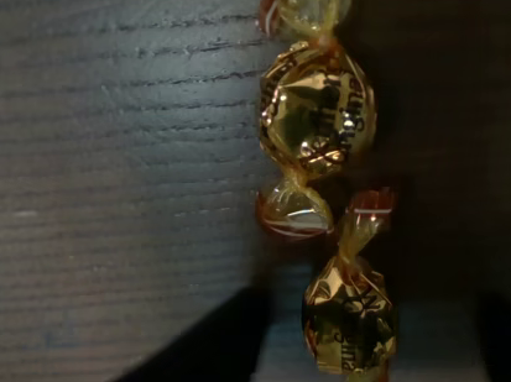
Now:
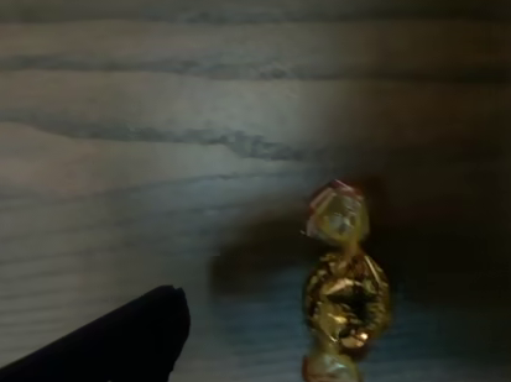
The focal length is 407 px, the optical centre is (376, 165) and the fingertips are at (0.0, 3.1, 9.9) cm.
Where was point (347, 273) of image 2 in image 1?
[317, 65]
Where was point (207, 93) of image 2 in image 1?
out of view
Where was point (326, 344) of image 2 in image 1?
[286, 168]
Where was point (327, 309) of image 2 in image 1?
[288, 111]
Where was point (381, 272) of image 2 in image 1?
[363, 75]
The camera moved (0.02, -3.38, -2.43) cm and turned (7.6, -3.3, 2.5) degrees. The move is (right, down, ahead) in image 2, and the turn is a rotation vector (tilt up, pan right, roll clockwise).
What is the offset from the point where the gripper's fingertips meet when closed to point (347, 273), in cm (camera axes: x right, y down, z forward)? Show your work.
Same point in image 1: (317, 65)
Lens distortion: small
With the camera's turn undone = (317, 65) rotated by (-7.6, 3.3, -2.5) degrees = (339, 123)
Shift in y = 123 − 273 = -150 px
Pixels from centre = 123 − 165 = -42 px
Depth = (focal length × move down − pixels from centre × move ahead) ÷ shift = (407 × (-3.38) − (-42) × (-2.43)) ÷ (-150) = (-1375.66 − 102.06) ÷ (-150) = -1477.72 ÷ (-150) = 9.9 cm
Right of the camera = (x − centre x) × depth ÷ focal length = (347 − 376) × 9.9 ÷ 407 = -0.7 cm
Down from the camera = (y − centre y) × depth ÷ focal length = (273 − 165) × 9.9 ÷ 407 = 2.6 cm
Offset = (right, down, depth) − fingertips = (-0.7, 2.6, 9.9) − (0.0, 3.1, 9.9) = (-0.7, -0.5, 0.0) cm
Between the fingers? yes
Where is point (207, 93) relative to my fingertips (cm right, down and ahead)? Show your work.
Same point in image 1: out of view, so can't triangulate
Depth by eye ≈ 10.1 cm
Right of the camera = (x − centre x) × depth ÷ focal length = (207 − 376) × 10.1 ÷ 407 = -4.2 cm
Down from the camera = (y − centre y) × depth ÷ focal length = (93 − 165) × 10.1 ÷ 407 = -1.8 cm
Offset = (right, down, depth) − fingertips = (-4.2, -1.8, 10.1) − (0.0, 3.1, 9.9) = (-4.2, -4.9, 0.2) cm
Between the fingers? no
